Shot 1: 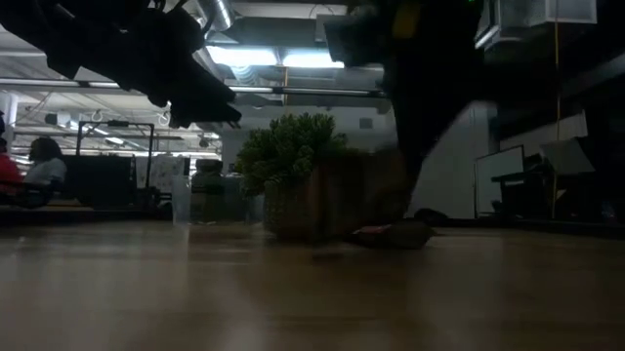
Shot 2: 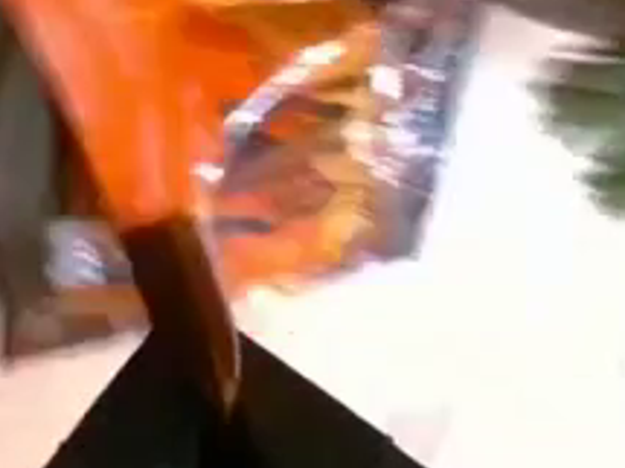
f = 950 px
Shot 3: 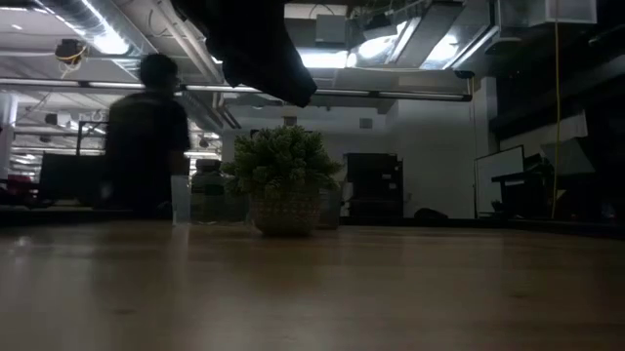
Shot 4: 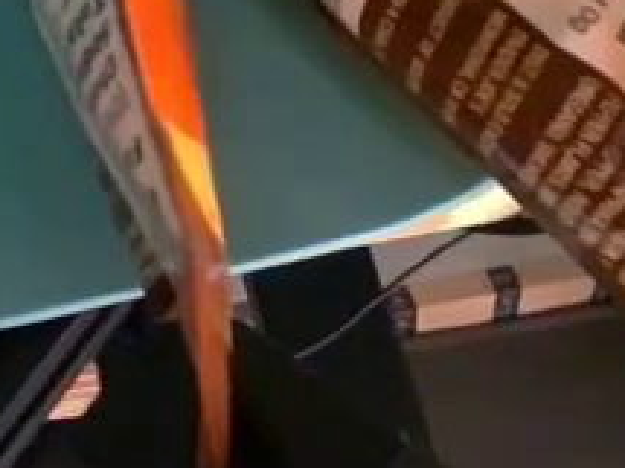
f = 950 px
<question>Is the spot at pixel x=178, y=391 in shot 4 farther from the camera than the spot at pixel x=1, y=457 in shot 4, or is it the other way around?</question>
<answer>The spot at pixel x=1, y=457 in shot 4 is further.</answer>
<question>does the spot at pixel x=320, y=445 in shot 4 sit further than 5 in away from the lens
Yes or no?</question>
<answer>no</answer>
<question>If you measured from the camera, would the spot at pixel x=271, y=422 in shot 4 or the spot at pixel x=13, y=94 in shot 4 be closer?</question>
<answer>The nearer one is the spot at pixel x=271, y=422 in shot 4.</answer>
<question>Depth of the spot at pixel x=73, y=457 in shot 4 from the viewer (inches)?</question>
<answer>Estimated at 2.8 in.</answer>
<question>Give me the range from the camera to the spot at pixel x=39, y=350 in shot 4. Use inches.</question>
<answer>Around 6.4 in.</answer>
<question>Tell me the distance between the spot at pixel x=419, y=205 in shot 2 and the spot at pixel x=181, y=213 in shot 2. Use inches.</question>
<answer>Around 6.6 in, point to point.</answer>
